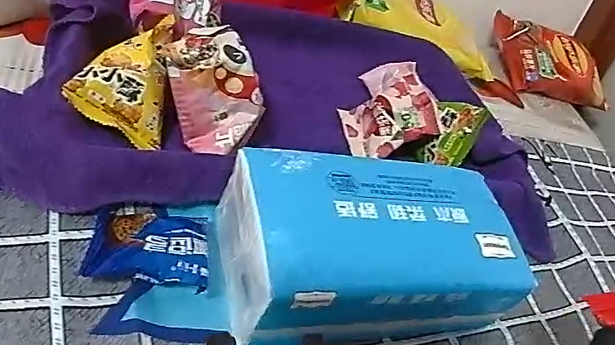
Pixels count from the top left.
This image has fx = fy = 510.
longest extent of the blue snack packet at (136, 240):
5.8 cm
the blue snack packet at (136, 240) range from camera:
24.1 cm
